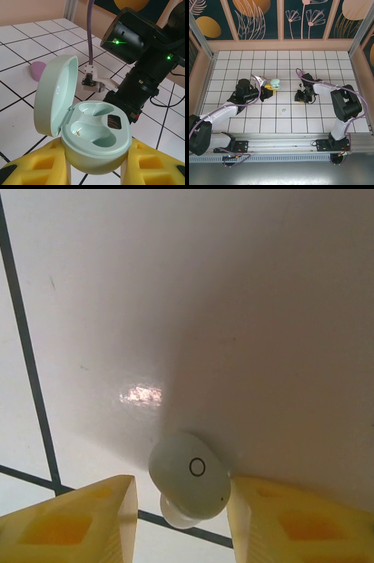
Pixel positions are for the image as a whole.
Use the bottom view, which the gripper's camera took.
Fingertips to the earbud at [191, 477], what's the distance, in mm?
11 millimetres.
